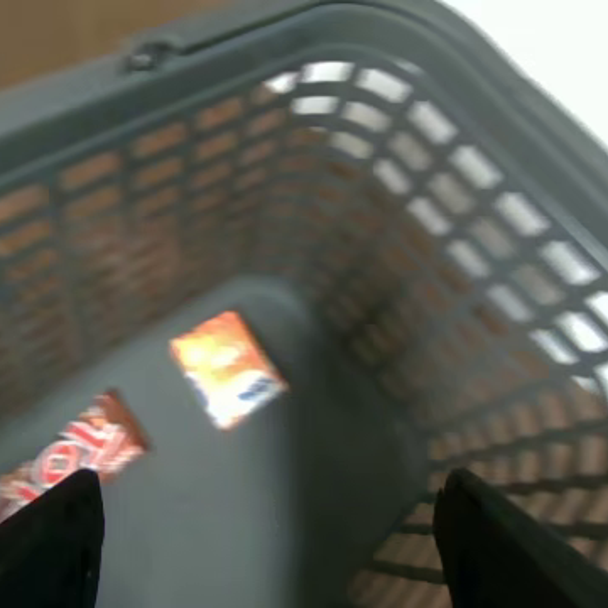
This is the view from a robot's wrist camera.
To aim the TCP right at the grey basket near (316, 146), is that up or down in the image?
Answer: up
Does the end effector need a leftward or rightward shift to align with the grey basket near (316, 146)?
Answer: right
